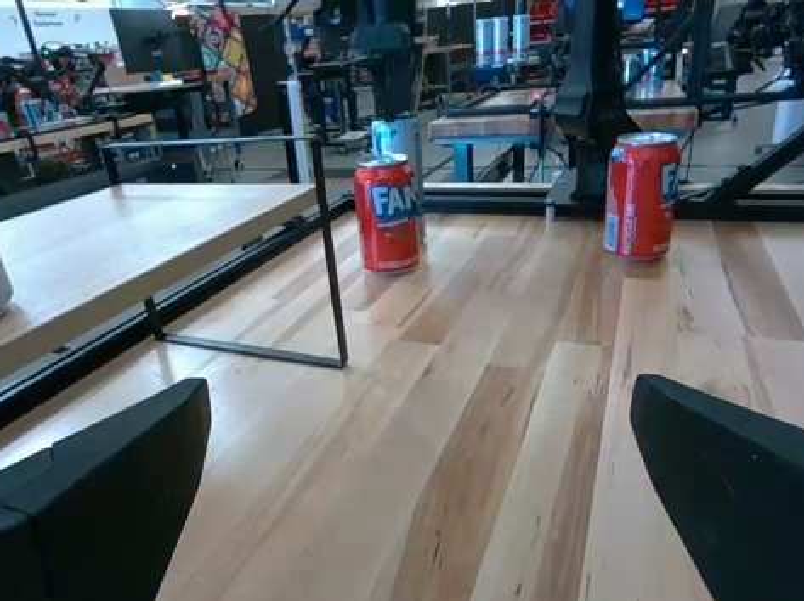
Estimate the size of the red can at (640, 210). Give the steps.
Physical span ~ 12.6 cm
Edge pixels: (638, 259), (645, 133)
Span in pixels = sqrt((645 - 638)**2 + (259 - 133)**2) = 126 px
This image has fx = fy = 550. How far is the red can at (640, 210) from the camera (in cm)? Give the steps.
Distance from the camera = focal length * physical span / span in pixels = 550 * 12.6 / 126 = 55.0 cm
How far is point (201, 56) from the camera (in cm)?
378.6
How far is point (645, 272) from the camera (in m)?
0.555
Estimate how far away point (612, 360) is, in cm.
41.4
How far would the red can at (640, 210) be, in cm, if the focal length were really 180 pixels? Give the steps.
Distance from the camera = focal length * physical span / span in pixels = 180 * 12.6 / 126 = 18.0 cm
